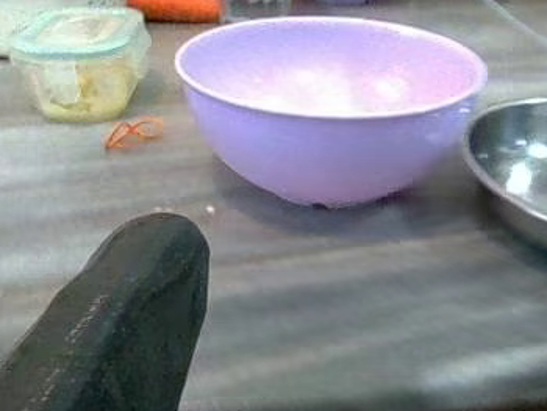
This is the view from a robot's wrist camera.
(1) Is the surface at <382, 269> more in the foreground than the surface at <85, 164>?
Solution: Yes
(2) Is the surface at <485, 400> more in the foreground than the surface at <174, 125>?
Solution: Yes
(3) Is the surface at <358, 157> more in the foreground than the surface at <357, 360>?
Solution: No
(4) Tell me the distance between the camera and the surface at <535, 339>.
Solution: About 0.23 m
